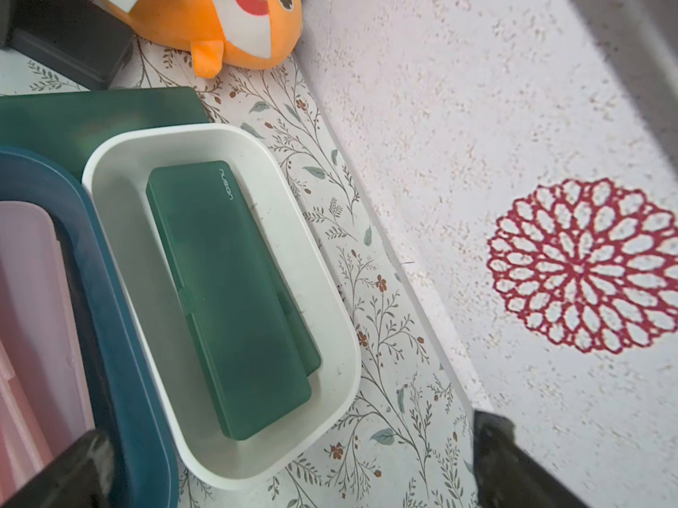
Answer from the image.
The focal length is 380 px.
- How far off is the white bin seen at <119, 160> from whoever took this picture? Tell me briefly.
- It's about 0.26m away.
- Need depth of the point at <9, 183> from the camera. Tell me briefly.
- I'd estimate 0.22m.
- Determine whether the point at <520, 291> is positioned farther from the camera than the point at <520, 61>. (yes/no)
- Yes.
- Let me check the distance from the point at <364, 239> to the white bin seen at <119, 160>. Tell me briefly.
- Straight line: 0.29m.
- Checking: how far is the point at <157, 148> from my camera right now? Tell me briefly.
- Around 0.28m.
